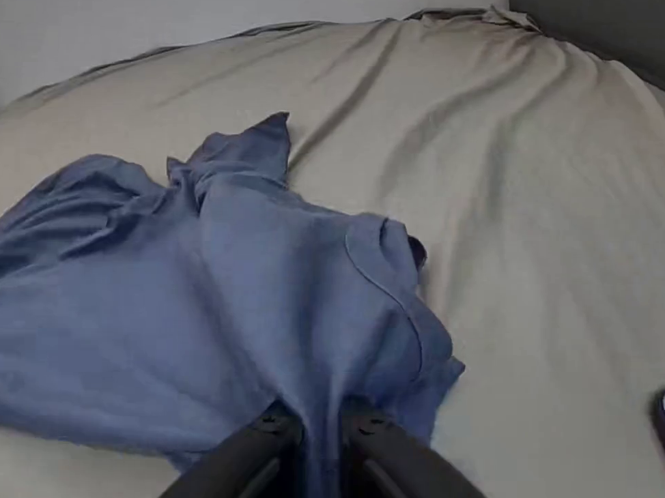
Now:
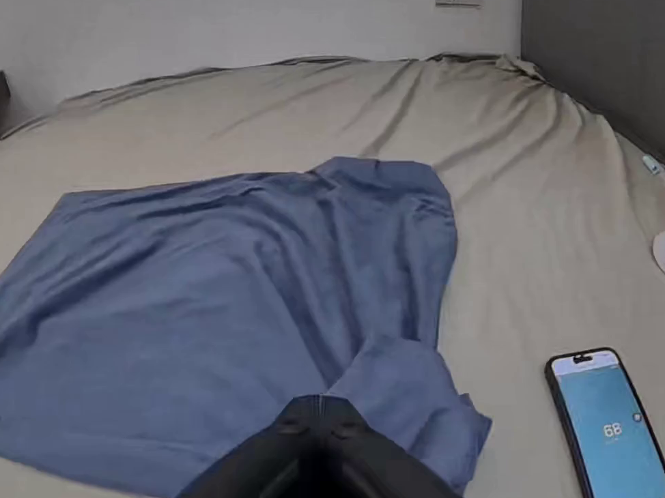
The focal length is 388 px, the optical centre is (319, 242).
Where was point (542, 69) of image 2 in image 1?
[536, 19]
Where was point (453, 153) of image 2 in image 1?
[459, 95]
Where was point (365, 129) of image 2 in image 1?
[339, 79]
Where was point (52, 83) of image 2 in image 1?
[3, 83]
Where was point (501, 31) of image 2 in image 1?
out of view
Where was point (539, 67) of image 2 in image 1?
[532, 17]
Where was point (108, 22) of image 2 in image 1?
[54, 9]
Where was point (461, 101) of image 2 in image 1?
[453, 50]
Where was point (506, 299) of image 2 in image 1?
[575, 294]
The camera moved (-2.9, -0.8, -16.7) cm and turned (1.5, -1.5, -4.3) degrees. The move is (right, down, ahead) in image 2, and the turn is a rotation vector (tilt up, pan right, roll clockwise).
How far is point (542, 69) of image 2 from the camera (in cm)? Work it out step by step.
Match in image 1: (536, 19)
Lens distortion: too large to triangulate
Depth by eye ≈ 107.2 cm
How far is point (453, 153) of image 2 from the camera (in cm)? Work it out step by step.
Match in image 1: (459, 95)
Lens distortion: too large to triangulate
Depth by eye ≈ 63.7 cm
